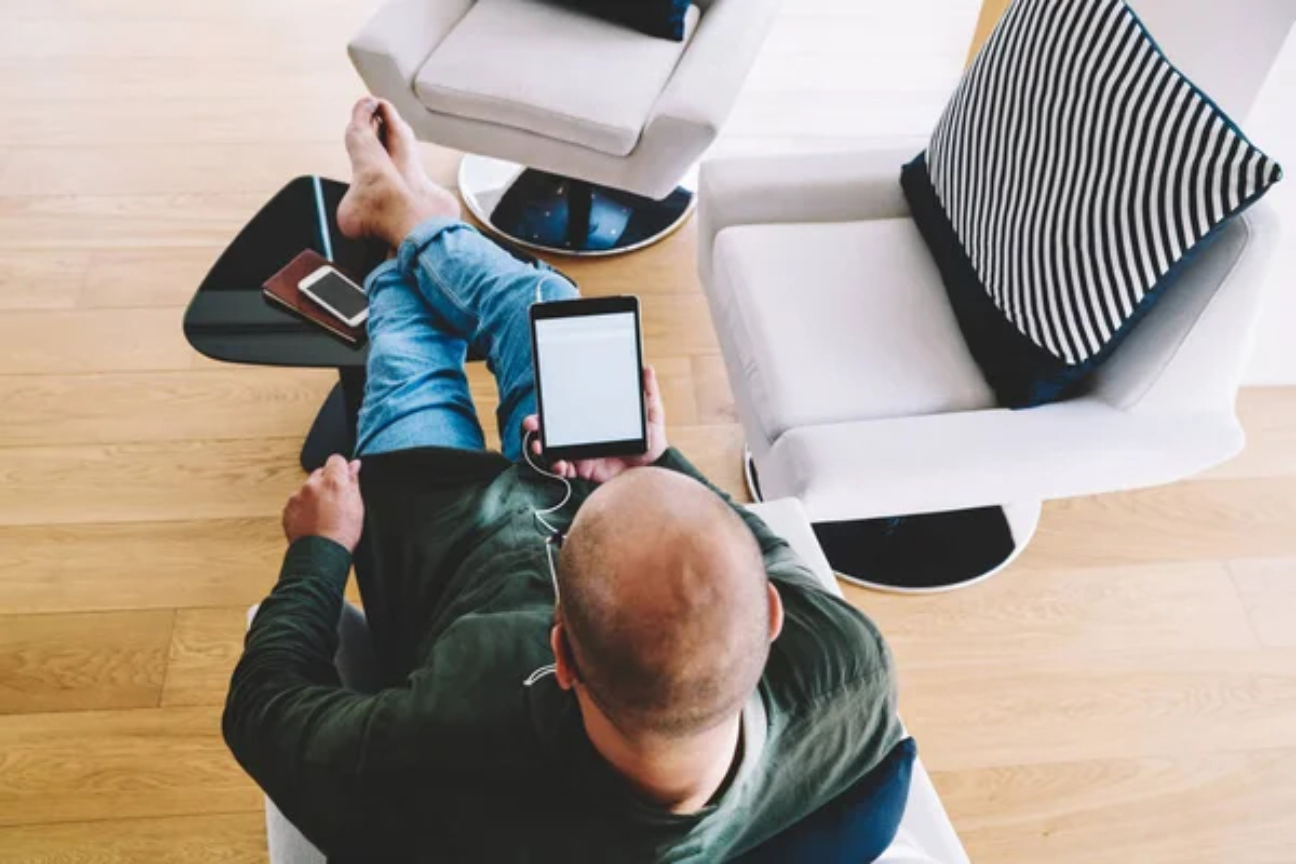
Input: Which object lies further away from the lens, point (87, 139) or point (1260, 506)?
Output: Point (87, 139)
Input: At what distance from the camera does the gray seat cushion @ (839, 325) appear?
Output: 2.88 m
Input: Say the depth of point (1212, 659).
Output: 3.02 m
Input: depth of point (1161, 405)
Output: 2.68 m
